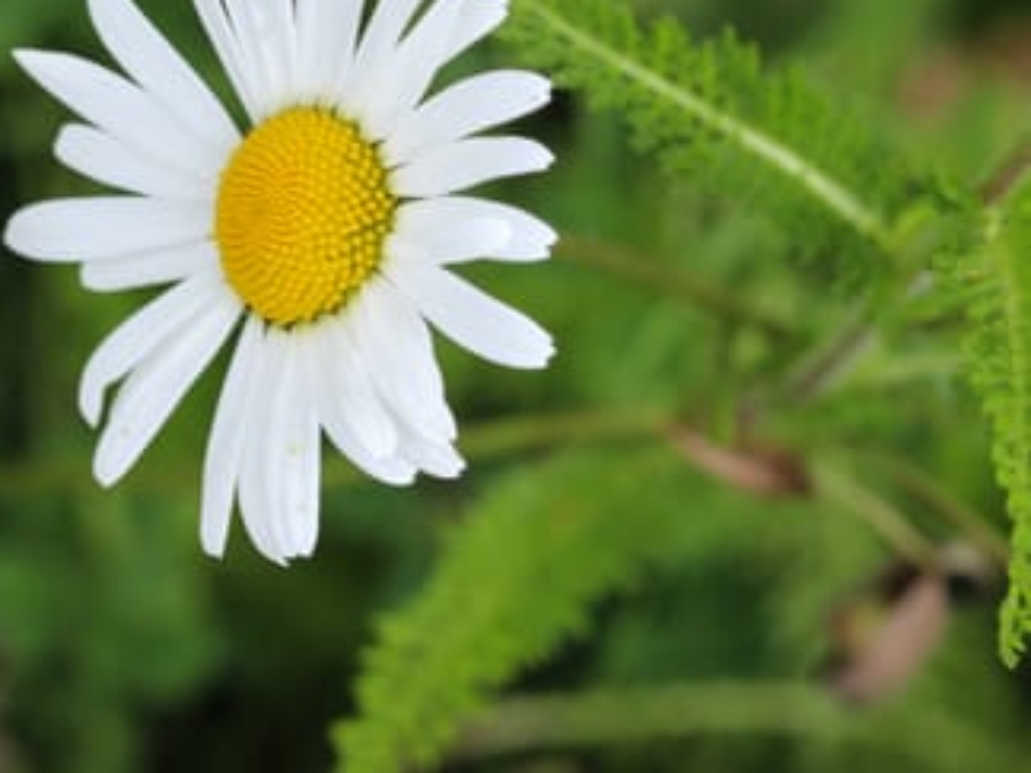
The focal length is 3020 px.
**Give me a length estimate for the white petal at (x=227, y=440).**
1.6 centimeters or so.

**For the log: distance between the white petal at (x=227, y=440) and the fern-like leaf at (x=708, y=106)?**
My estimate is 4.4 centimeters.

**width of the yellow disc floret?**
Around 1.5 centimeters, I'd say.

